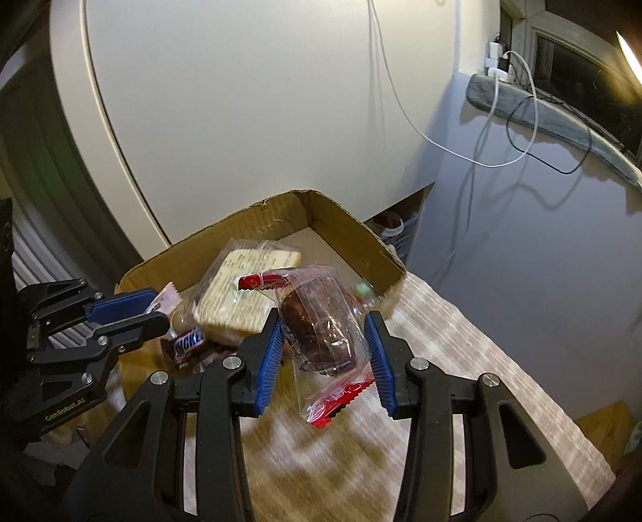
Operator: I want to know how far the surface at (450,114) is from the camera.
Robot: around 46.1 centimetres
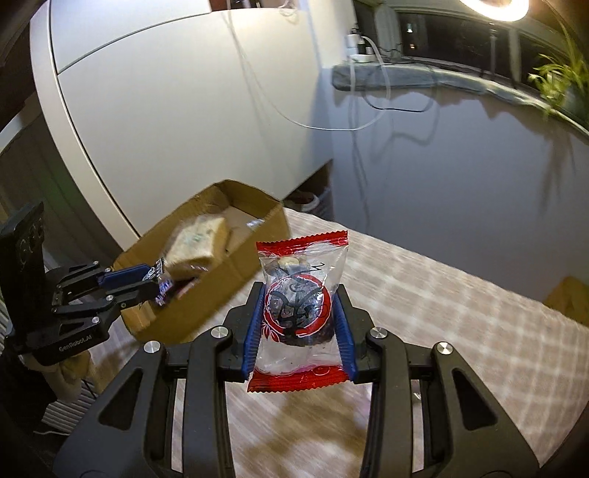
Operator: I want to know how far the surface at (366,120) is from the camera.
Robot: around 58.1 centimetres
